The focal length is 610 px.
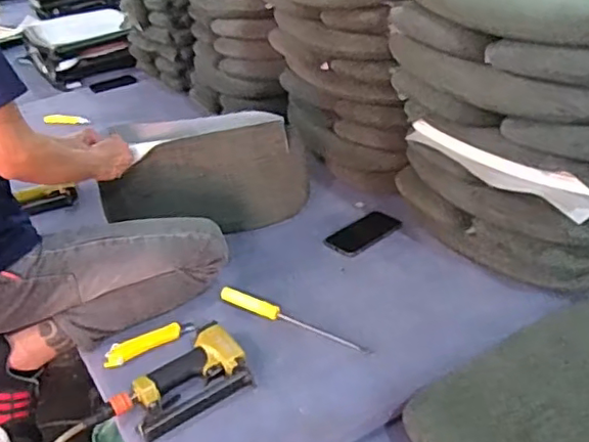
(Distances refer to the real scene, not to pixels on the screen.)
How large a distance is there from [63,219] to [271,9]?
2.310 feet

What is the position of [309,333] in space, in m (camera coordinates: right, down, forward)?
(0.025, 0.188, 1.030)

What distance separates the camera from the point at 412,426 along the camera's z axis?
0.84m

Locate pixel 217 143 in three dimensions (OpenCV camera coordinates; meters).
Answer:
(-0.160, -0.160, 1.264)

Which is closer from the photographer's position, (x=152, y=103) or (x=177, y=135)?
(x=177, y=135)

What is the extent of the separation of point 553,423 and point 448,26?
60.9 cm

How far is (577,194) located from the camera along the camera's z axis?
0.95m

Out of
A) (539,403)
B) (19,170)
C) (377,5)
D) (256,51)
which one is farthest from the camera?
(256,51)

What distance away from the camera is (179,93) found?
206.4cm

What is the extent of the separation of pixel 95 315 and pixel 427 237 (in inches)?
26.71

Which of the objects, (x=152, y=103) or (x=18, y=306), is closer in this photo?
(x=18, y=306)

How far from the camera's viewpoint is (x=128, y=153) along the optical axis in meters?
1.27

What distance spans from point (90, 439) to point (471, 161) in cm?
83.0

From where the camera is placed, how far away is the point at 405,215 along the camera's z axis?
1343 millimetres

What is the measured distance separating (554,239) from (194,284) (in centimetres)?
61.9

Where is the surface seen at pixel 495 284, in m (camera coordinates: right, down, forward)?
(0.367, 0.117, 1.138)

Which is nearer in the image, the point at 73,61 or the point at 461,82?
the point at 461,82

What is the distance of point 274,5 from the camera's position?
4.790 ft

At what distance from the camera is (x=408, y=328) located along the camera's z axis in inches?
41.47

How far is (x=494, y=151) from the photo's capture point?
102.4 centimetres

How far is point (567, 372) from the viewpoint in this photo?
897 millimetres

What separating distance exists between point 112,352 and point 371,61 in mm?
759

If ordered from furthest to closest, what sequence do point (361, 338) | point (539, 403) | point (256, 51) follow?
point (256, 51), point (361, 338), point (539, 403)
